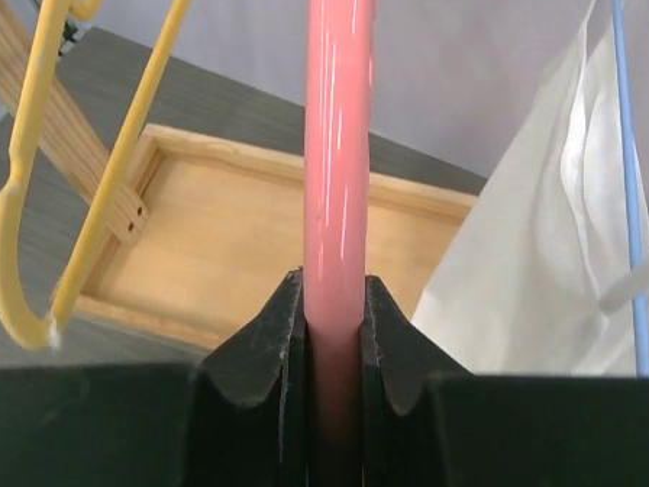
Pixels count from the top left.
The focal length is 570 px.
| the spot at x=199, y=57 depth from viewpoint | 77.2 cm |
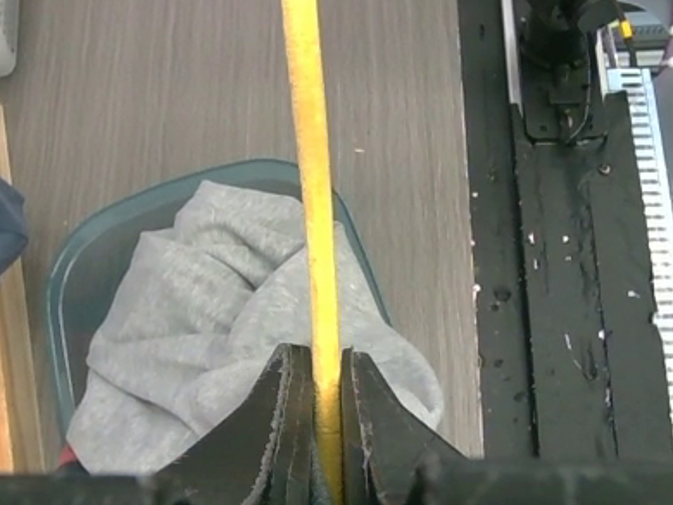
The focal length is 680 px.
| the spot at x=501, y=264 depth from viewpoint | 59.5 cm |
